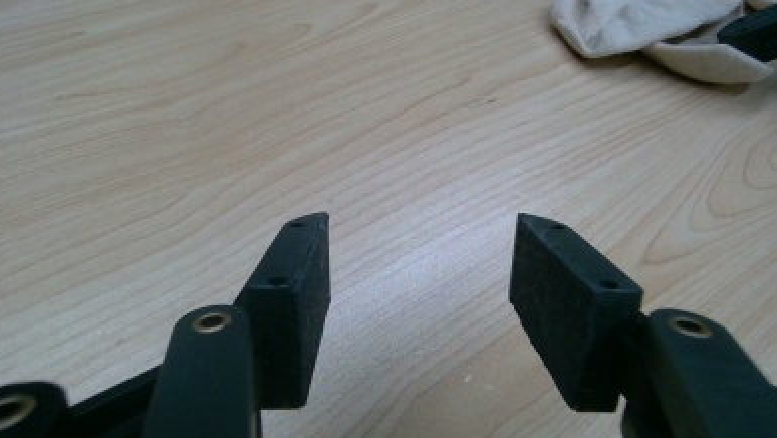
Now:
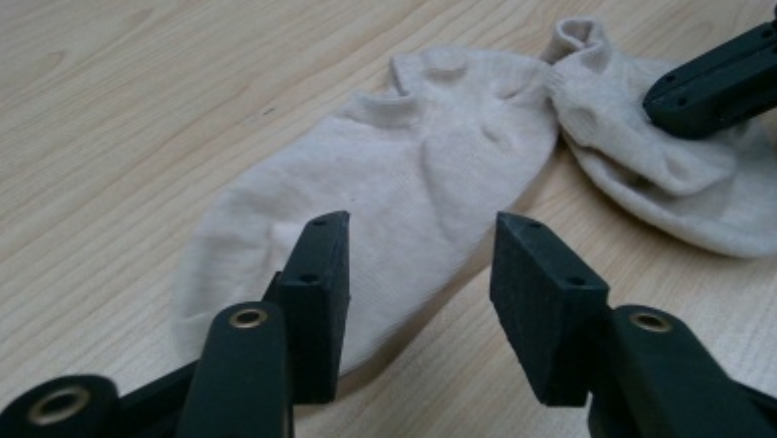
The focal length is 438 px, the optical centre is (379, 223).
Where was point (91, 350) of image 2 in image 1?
[372, 252]
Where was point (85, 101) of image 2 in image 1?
[334, 66]
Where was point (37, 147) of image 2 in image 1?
[300, 94]
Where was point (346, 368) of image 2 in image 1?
hidden
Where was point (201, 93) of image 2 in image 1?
[431, 77]
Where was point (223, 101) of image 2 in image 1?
[450, 86]
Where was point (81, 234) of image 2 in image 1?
[348, 165]
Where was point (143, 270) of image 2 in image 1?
[405, 201]
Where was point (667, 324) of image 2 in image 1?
on the gripper
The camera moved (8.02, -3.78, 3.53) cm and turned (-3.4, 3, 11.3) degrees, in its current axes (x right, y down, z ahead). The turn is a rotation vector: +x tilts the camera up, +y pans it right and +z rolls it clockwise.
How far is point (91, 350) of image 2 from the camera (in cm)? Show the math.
Match in image 1: (372, 252)
Lens distortion: small
With the camera's turn undone = (372, 252) rotated by (3.4, -3, -11.3) degrees = (352, 229)
Disparity in x = 352 − 91 = 261 px
Pixels from centre = 352 − 379 = -27 px
Depth = (focal length × move right − pixels from centre × move ahead) ÷ disparity = (438 × 8.02 − (-27) × 3.53) ÷ 261 = (3512.76 − (-95.31)) ÷ 261 = 3608.07 ÷ 261 = 13.8 cm
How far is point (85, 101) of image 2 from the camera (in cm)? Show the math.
Match in image 1: (334, 66)
Lens distortion: small
With the camera's turn undone = (334, 66) rotated by (3.4, -3, -11.3) degrees = (276, 49)
Disparity in x = 276 − 85 = 191 px
Pixels from centre = 276 − 379 = -103 px
Depth = (focal length × move right − pixels from centre × move ahead) ÷ disparity = (438 × 8.02 − (-103) × 3.53) ÷ 191 = (3512.76 − (-363.59)) ÷ 191 = 3876.35 ÷ 191 = 20.3 cm
